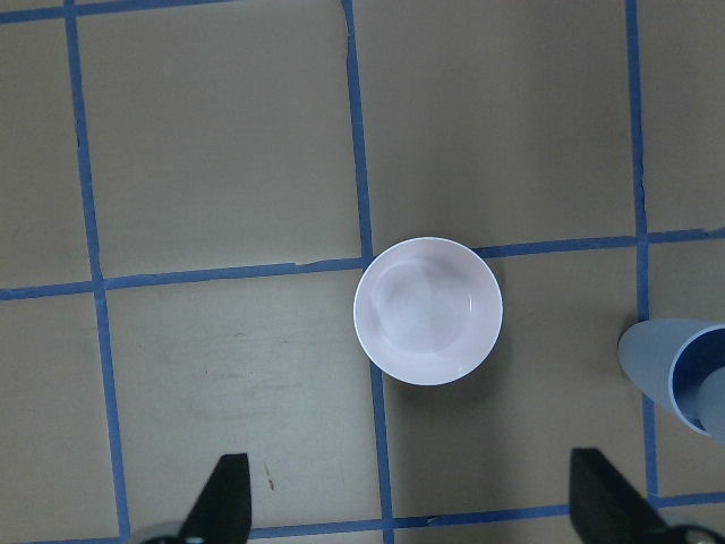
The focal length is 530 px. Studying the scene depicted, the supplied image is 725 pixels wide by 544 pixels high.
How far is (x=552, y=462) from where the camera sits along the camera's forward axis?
475mm

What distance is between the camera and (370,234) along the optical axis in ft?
1.524

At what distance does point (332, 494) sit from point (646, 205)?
380 millimetres

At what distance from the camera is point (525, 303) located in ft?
1.530

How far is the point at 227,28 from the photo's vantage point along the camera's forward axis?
0.455 meters

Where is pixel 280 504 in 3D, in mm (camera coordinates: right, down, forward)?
(-78, 211, 480)

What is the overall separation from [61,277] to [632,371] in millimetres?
499

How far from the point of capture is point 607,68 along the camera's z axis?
17.85 inches

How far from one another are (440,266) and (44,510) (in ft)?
1.396

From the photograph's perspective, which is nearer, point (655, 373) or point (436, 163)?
point (655, 373)

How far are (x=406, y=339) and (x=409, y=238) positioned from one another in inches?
3.52

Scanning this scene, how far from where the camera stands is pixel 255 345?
47.1 cm

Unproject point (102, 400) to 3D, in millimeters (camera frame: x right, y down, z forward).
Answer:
(-238, 115, 476)

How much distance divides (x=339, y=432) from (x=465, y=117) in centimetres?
30.1

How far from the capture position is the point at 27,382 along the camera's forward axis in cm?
47.5

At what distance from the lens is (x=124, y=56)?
0.457 metres

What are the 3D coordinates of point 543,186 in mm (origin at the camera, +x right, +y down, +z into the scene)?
(156, -77, 460)

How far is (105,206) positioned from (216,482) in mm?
404

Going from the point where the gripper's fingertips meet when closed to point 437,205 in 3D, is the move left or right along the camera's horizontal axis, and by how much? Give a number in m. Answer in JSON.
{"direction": "right", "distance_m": 0.051}

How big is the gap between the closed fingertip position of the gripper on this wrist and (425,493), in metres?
0.350

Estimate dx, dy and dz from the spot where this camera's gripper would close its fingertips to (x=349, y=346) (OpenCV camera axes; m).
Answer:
(-0.027, 0.007, 0.310)

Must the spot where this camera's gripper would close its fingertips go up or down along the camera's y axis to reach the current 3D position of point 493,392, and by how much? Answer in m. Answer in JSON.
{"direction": "down", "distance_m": 0.049}

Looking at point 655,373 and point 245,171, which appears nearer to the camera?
point 655,373

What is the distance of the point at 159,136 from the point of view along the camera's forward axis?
0.461m
